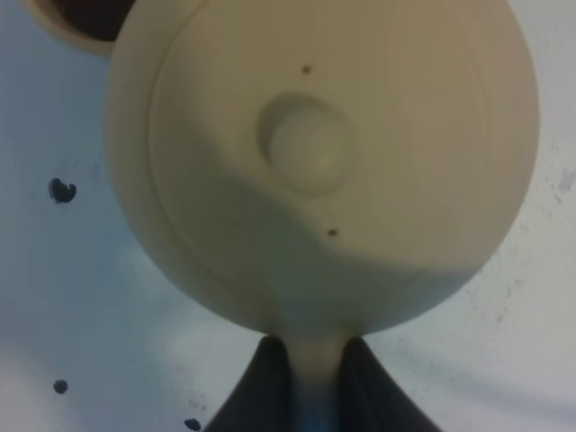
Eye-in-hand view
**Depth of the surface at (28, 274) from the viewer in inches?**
approx. 8.4 in

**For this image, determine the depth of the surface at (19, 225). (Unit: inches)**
approx. 8.1 in

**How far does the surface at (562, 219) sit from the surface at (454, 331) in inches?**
approx. 2.4 in

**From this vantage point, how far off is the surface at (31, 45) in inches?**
approx. 7.6 in

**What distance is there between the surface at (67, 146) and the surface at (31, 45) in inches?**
approx. 1.4 in

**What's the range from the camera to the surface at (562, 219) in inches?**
approx. 8.2 in

